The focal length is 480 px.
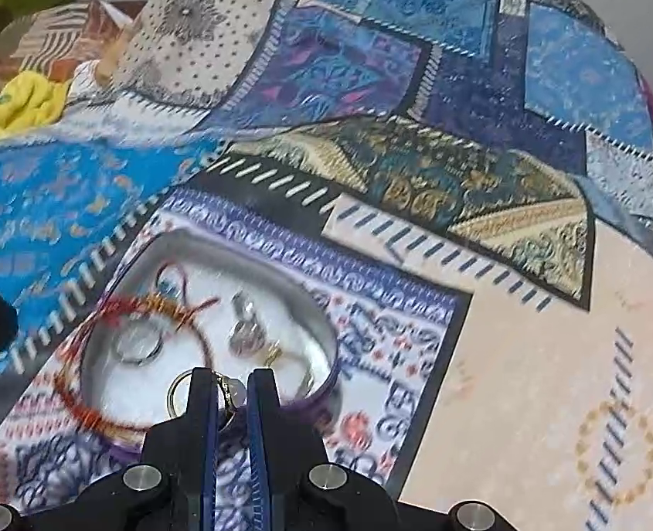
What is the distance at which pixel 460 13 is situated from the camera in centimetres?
59.4

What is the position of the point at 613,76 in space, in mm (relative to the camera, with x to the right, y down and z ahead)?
(408, -248, 533)

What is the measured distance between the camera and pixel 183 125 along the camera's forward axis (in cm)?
45.8

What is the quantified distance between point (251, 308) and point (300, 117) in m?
0.246

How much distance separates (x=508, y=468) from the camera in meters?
0.187

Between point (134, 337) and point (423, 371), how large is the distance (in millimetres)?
129

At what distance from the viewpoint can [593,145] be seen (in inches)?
19.08

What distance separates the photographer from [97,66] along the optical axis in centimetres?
62.8

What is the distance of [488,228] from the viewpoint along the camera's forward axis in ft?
0.861

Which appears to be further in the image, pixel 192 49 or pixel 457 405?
pixel 192 49

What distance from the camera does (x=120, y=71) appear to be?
21.89 inches

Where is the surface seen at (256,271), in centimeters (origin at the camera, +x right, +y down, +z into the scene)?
(-3.0, 0.3, 20.4)

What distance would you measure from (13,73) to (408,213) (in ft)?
3.243

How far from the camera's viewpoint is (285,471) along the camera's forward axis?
82mm

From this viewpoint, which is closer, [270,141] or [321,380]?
[321,380]

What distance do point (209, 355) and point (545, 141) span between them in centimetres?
46.6

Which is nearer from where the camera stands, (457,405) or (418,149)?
(457,405)

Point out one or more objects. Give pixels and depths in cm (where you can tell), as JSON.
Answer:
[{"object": "patchwork bedspread", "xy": [548, 344], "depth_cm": 22.9}, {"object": "red thread bracelet", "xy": [154, 309]}, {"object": "small gold ring", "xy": [229, 394]}, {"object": "heart-shaped metal tray", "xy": [320, 332], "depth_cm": 18.7}]
